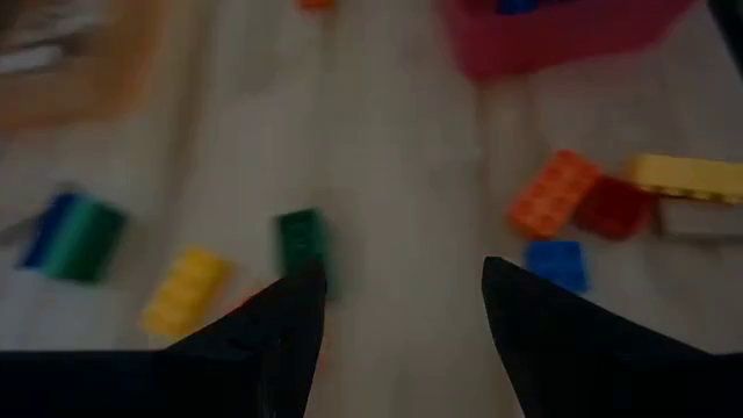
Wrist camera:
### Would a sideways shift to the camera's left take the gripper away from or toward the green block at 84,245?
Toward

### Which side of the green block at 84,245 would you tap to send it toward the middle of the picture, left or right?
Left

### To push the small blue block at 553,257 off the nearer of the photo's left and right edges, which side of it do I poke, right or left?
Left

### Would the NumPy slice img[:, :img.shape[1] // 2] include the small blue block at 553,257?
No

